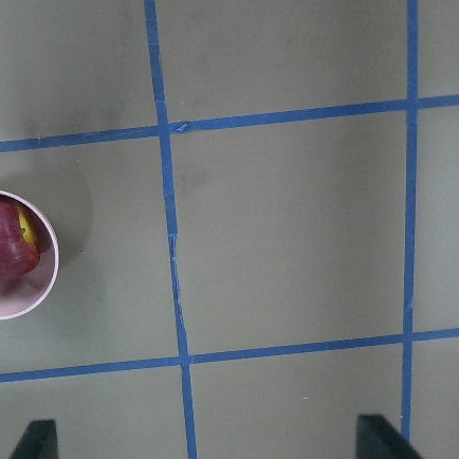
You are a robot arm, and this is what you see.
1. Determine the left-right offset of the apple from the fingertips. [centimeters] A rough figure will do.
left by 16
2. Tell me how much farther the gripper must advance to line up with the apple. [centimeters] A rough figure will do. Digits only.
27
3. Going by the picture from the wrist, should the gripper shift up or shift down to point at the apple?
up
